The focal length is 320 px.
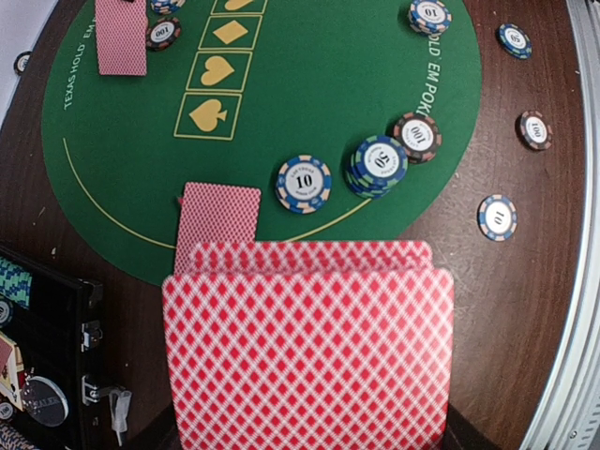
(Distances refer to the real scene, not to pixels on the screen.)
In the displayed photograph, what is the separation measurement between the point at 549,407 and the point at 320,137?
1.175ft

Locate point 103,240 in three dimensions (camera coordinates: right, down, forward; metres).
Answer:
(-0.191, 0.006, 0.252)

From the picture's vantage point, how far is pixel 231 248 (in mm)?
75

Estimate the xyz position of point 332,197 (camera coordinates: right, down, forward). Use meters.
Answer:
(0.019, -0.029, 0.244)

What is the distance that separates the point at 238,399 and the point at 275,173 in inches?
8.03

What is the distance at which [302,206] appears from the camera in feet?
0.759

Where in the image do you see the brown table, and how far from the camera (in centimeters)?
(525, 282), 23.7 centimeters

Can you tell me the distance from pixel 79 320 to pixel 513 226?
38.2 cm

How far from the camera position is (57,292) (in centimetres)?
22.1

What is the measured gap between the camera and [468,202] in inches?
9.52

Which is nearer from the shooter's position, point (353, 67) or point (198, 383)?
point (198, 383)

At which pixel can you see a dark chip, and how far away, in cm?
(417,138), 23.3 cm

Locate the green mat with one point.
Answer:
(309, 84)

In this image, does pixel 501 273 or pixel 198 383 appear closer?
pixel 198 383

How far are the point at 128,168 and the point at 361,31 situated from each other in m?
0.248

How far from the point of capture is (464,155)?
0.797ft

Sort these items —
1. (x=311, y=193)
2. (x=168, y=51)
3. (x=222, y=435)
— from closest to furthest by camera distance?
(x=222, y=435), (x=311, y=193), (x=168, y=51)

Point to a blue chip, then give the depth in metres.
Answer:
(302, 184), 0.232 metres

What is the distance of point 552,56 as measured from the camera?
241mm

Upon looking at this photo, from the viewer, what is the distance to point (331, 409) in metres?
0.061

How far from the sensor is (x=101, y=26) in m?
0.205
